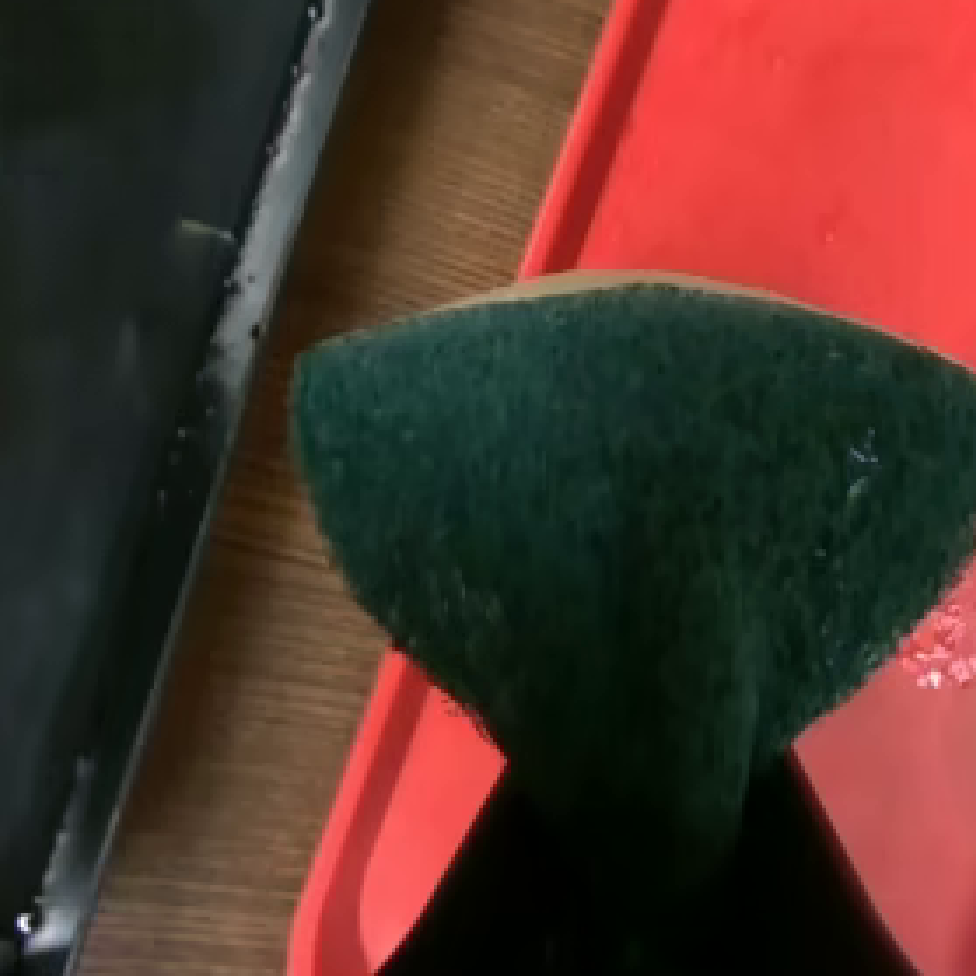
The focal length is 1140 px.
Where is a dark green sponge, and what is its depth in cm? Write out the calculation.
Pixel: (652, 477)
Endpoints: (415, 321), (854, 684)
Size in the image = √((854 - 415)² + (684 - 321)²) = 570 px
True size ≈ 4.1 cm
Distance from the camera = focal length · true size / size in the image = 1140 · 4.1 / 570 = 8.2 cm
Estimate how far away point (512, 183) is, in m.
0.220
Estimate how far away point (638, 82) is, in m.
0.224
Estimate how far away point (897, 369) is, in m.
0.085
